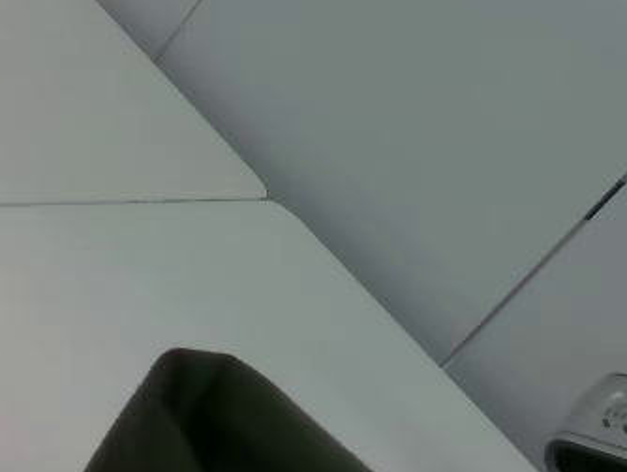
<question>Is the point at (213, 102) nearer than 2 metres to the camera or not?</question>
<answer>Yes.</answer>
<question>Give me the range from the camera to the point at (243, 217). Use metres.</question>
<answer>The depth is 0.911 metres.</answer>
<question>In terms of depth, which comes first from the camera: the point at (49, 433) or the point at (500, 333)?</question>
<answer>The point at (49, 433), I think.</answer>
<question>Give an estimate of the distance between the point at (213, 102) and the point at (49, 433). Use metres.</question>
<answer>It comes to 0.579 metres.</answer>
